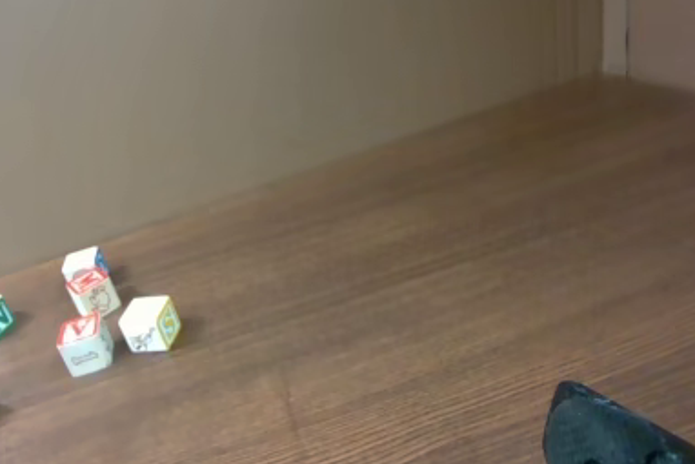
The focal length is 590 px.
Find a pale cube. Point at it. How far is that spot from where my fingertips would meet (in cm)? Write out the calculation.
Where the fingertips would meet: at (260, 410), depth ~ 9.5 cm
Pale cube: at (148, 322), depth ~ 42.4 cm
Forward = object depth - fingertip depth = 42.4 - 9.5 = 32.9 cm
Right of the fingertips ~ -8.1 cm
Down from the fingertips ~ 5.8 cm
Total distance = sqrt(forward**2 + right**2 + down**2) = sqrt(32.9**2 + (-8.1)**2 + 5.8**2) = 34.4 cm
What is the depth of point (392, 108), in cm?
65.3
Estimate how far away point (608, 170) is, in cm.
49.8
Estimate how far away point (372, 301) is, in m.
0.424
